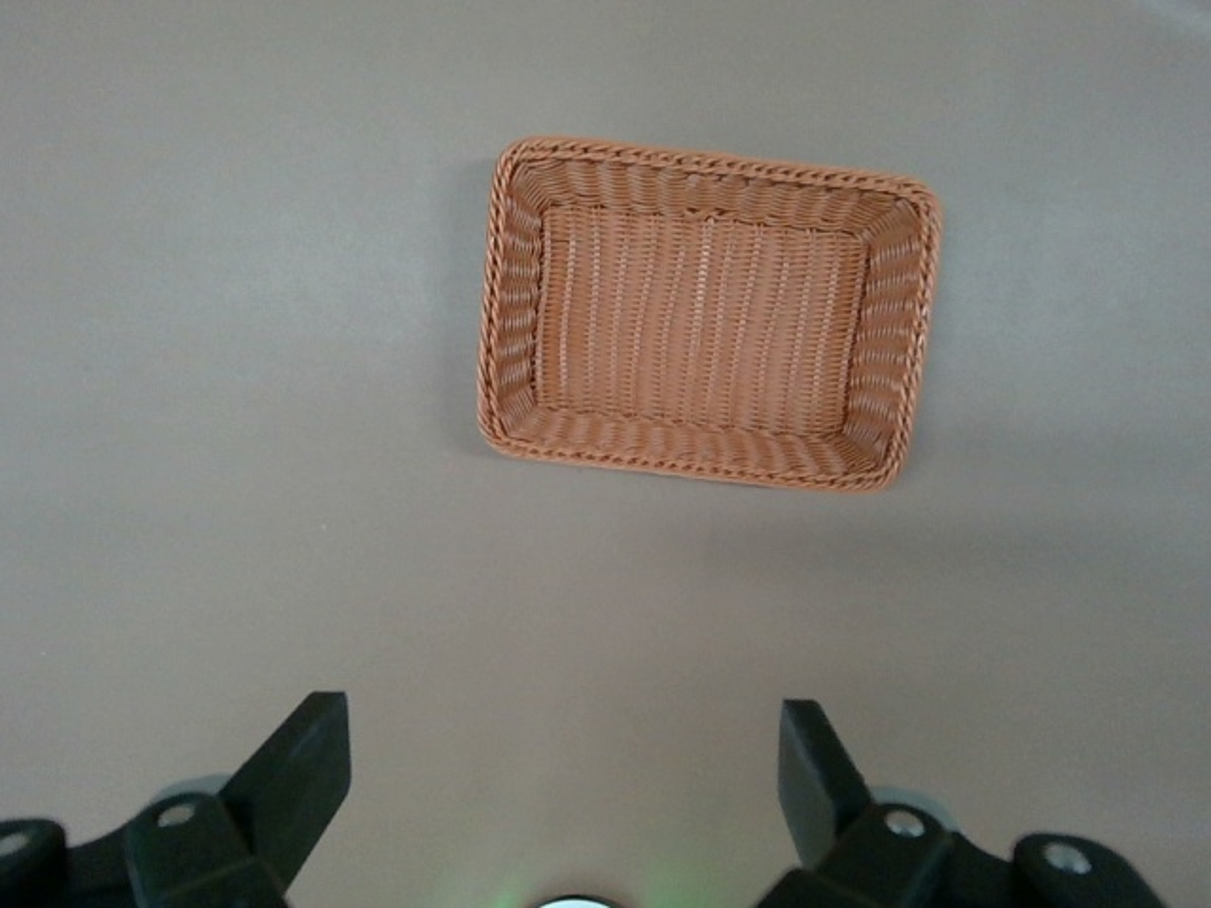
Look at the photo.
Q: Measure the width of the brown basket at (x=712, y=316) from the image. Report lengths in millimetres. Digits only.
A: 341
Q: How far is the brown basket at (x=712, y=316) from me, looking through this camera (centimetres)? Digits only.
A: 62.6
